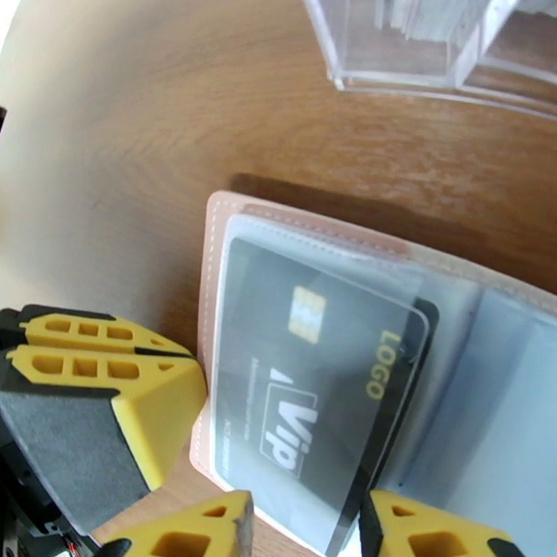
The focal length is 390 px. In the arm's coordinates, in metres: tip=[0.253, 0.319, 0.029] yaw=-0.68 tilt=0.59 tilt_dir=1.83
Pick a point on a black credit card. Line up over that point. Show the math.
Black credit card: at (327, 385)
Spot straight below the gripper: (338, 486)
Error right in the image ≈ -0.003 m
Error up in the image ≈ 0.030 m
Image right, in the arm's axes = (cos(yaw), sin(yaw)) = (cos(-0.68), sin(-0.68)) = (0.778, -0.629)
Image up, in the arm's axes = (-sin(yaw), cos(yaw)) = (0.629, 0.778)
Move = error right · image right + error up · image up = -0.003 · (0.778, -0.629) + 0.030 · (0.629, 0.778) = (0.017, 0.025) m
New position = tip + move = (0.253, 0.319) + (0.017, 0.025) = (0.270, 0.344) m
Length of the move = √(0.017² + 0.025²) = 0.030 m
Lined up before moving (within 0.02 m)? 0.030 ≥ 0.02, so no
